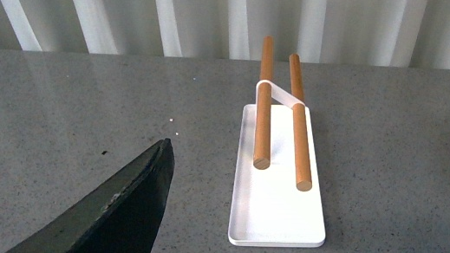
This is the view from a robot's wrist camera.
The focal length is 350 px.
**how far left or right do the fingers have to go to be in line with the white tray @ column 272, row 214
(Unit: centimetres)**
1.4 to the left

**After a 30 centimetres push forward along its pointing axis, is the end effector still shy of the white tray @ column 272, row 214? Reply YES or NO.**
NO

